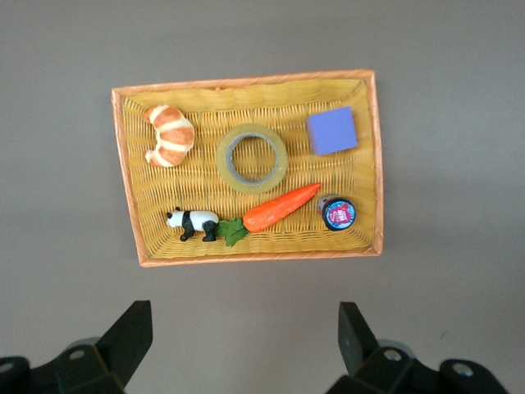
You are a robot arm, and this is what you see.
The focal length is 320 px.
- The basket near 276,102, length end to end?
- 396 millimetres
